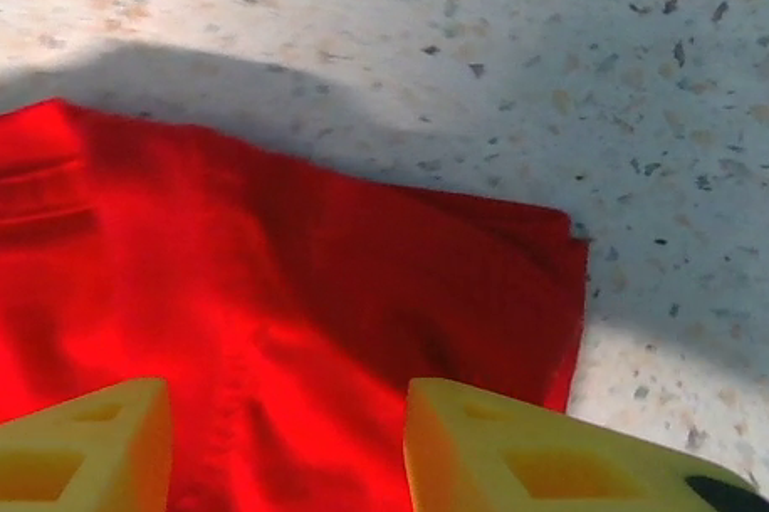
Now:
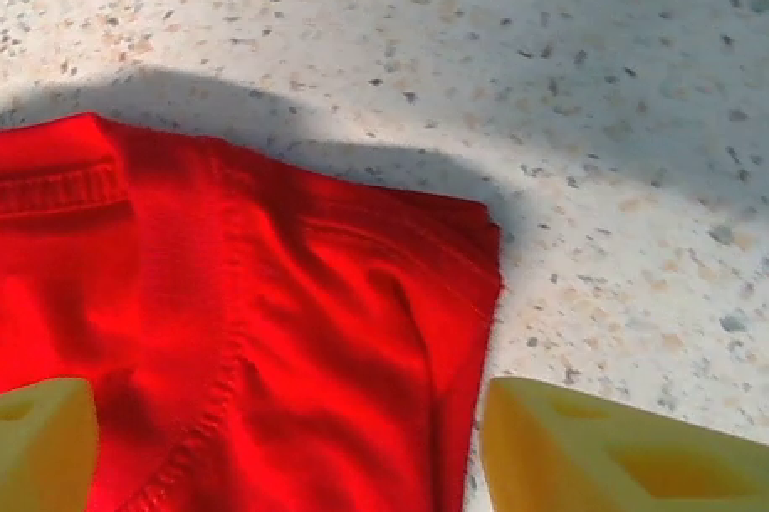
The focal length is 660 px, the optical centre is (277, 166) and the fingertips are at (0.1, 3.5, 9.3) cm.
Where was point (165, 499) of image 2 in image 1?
out of view
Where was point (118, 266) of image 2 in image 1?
[94, 286]
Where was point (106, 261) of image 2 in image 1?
[81, 280]
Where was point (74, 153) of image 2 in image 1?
[40, 149]
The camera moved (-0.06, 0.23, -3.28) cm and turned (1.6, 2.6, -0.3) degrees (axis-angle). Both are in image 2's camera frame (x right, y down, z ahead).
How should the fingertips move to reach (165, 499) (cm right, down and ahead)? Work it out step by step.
Match in image 1: out of view, so can't triangulate
Estimated depth ≈ 14.9 cm
Right of the camera = (x - centre x) * depth / focal length = (165 - 277) * 14.9 / 660 = -2.5 cm
Down from the camera = (y - centre y) * depth / focal length = (499 - 166) * 14.9 / 660 = 7.5 cm
Offset = (right, down, depth) - fingertips = (-2.5, 7.5, 14.9) - (0.1, 3.5, 9.3) = (-2.6, 4.0, 5.6) cm
Between the fingers? no
